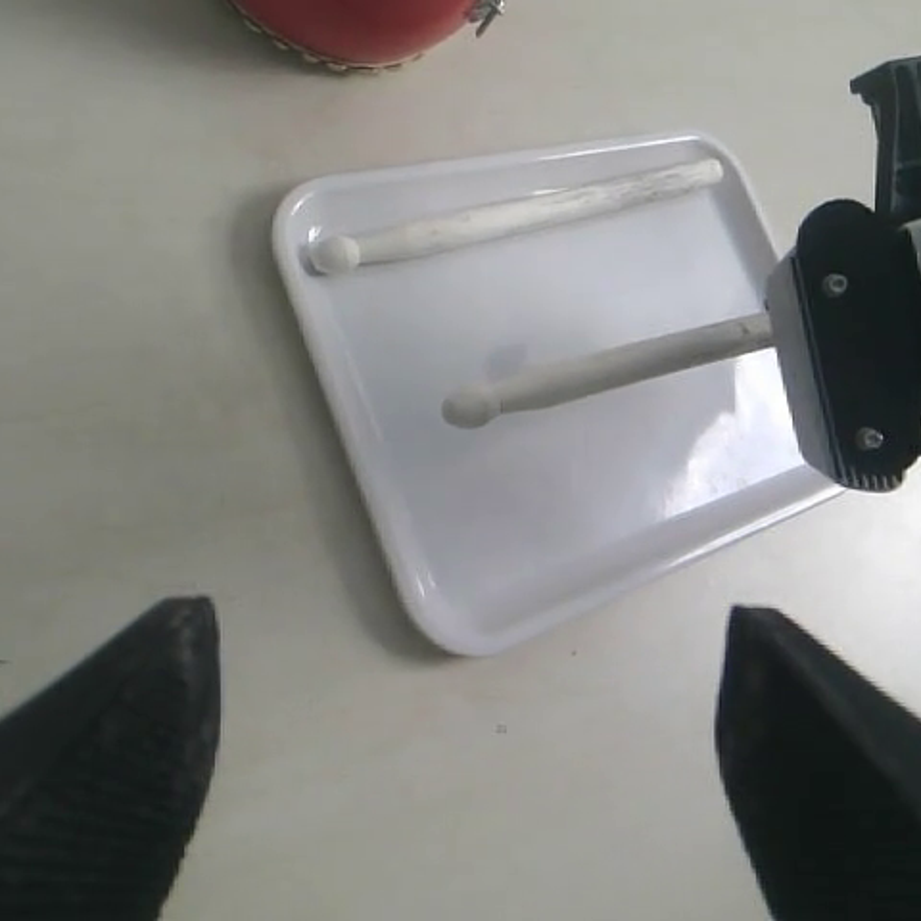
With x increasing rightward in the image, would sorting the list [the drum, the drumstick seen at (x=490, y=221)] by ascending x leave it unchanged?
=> Yes
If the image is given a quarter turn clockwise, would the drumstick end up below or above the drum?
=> Below
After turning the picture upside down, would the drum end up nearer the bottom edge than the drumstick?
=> Yes
